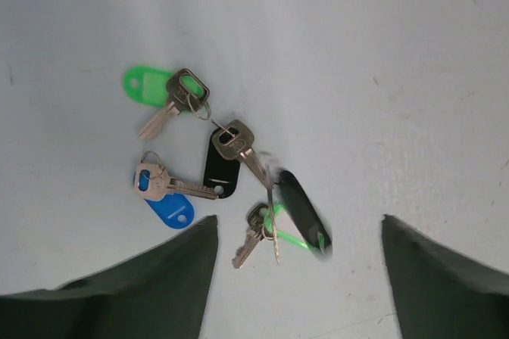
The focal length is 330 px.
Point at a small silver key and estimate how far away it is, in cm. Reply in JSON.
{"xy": [233, 147], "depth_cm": 20.9}
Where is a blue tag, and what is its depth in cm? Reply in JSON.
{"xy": [173, 208], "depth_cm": 21.5}
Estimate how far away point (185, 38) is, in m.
0.19
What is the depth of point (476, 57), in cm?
21.8
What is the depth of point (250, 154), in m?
0.21
